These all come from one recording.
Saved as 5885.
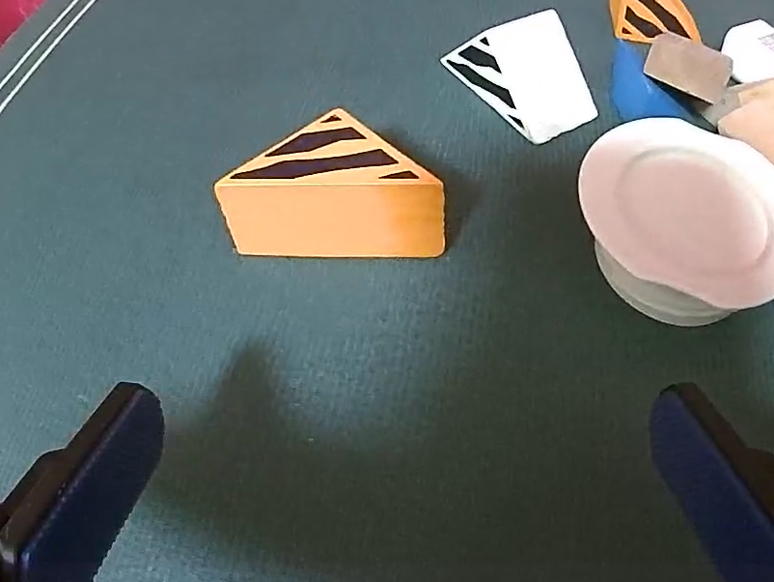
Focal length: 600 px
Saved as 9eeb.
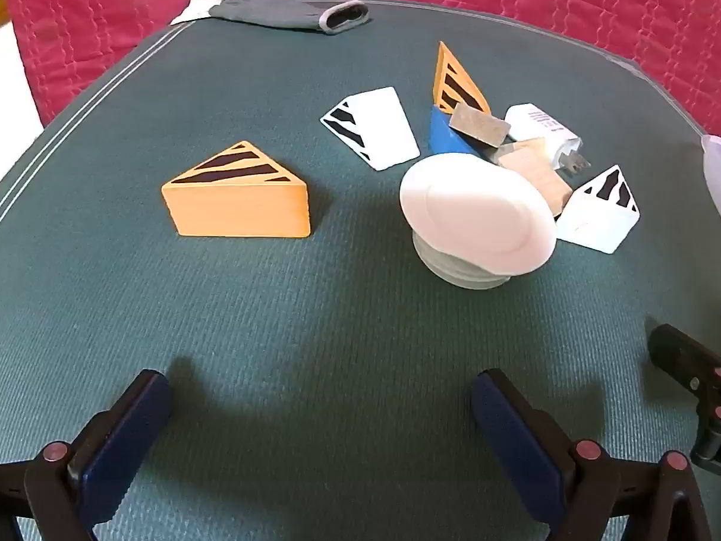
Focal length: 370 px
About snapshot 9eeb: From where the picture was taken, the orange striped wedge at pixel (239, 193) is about 13.1 cm away.
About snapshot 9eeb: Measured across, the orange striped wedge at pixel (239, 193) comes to 3.9 cm.
